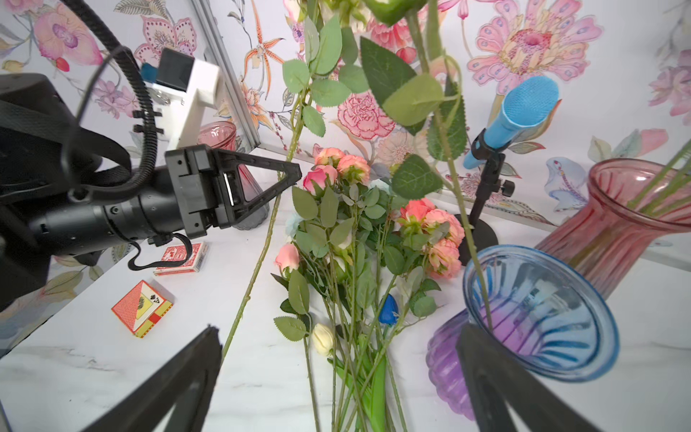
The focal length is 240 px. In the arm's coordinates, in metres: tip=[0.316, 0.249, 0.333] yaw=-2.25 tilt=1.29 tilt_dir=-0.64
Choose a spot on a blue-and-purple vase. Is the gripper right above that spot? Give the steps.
Blue-and-purple vase: pixel (440, 359)
Spot straight below the gripper: below the image
Offset right in the image ≈ 0.099 m
Offset up in the image ≈ 0.067 m
Image right, in the arm's axes = (cos(yaw), sin(yaw)) = (cos(-2.25), sin(-2.25)) = (-0.628, -0.778)
Image up, in the arm's axes = (-sin(yaw), cos(yaw)) = (0.778, -0.628)
Move = offset right * image right + offset up * image up = 0.099 * (-0.628, -0.778) + 0.067 * (0.778, -0.628) = (-0.010, -0.119) m
New position = tip + move = (0.316, 0.249) + (-0.010, -0.119) = (0.306, 0.130) m
Distance to move = sqrt((-0.010)^2 + (-0.119)^2) = 0.119 m
Lined up (within 0.02 m)? 0.119 >= 0.02, so no
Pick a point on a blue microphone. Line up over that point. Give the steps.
Blue microphone: pixel (523, 108)
Spot straight below the gripper: below the image
Offset right in the image ≈ 0.203 m
Offset up in the image ≈ 0.233 m
Image right, in the arm's axes = (cos(yaw), sin(yaw)) = (cos(-2.25), sin(-2.25)) = (-0.628, -0.778)
Image up, in the arm's axes = (-sin(yaw), cos(yaw)) = (0.778, -0.628)
Move = offset right * image right + offset up * image up = 0.203 * (-0.628, -0.778) + 0.233 * (0.778, -0.628) = (0.054, -0.304) m
New position = tip + move = (0.316, 0.249) + (0.054, -0.304) = (0.370, -0.055) m
Distance to move = sqrt(0.054^2 + (-0.304)^2) = 0.309 m
Lined up before moving (within 0.02 m)? 0.309 >= 0.02, so no
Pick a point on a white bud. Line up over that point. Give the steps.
White bud: pixel (321, 338)
Spot straight below the gripper: below the image
Offset right in the image ≈ -0.060 m
Offset up in the image ≈ 0.106 m
Image right, in the arm's axes = (cos(yaw), sin(yaw)) = (cos(-2.25), sin(-2.25)) = (-0.628, -0.778)
Image up, in the arm's axes = (-sin(yaw), cos(yaw)) = (0.778, -0.628)
Move = offset right * image right + offset up * image up = -0.060 * (-0.628, -0.778) + 0.106 * (0.778, -0.628) = (0.120, -0.020) m
New position = tip + move = (0.316, 0.249) + (0.120, -0.020) = (0.436, 0.229) m
Distance to move = sqrt(0.120^2 + (-0.020)^2) = 0.122 m
Lined up before moving (within 0.02 m)? 0.122 >= 0.02, so no
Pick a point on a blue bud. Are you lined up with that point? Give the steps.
Blue bud: pixel (388, 309)
Spot straight below the gripper: below the image
Offset right in the image ≈ 0.045 m
Offset up in the image ≈ 0.142 m
Image right, in the arm's axes = (cos(yaw), sin(yaw)) = (cos(-2.25), sin(-2.25)) = (-0.628, -0.778)
Image up, in the arm's axes = (-sin(yaw), cos(yaw)) = (0.778, -0.628)
Move = offset right * image right + offset up * image up = 0.045 * (-0.628, -0.778) + 0.142 * (0.778, -0.628) = (0.082, -0.124) m
New position = tip + move = (0.316, 0.249) + (0.082, -0.124) = (0.398, 0.125) m
Distance to move = sqrt(0.082^2 + (-0.124)^2) = 0.149 m
Lined up (within 0.02 m)? 0.149 >= 0.02, so no
